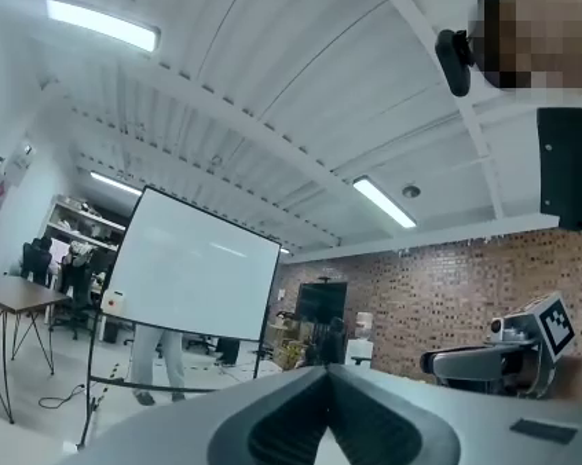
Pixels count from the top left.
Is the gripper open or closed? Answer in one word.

Open

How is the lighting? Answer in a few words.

Bright, with a cool tint

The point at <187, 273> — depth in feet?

about 6.5 ft

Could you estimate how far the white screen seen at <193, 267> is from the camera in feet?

about 6.6 ft

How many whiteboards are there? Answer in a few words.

Just one

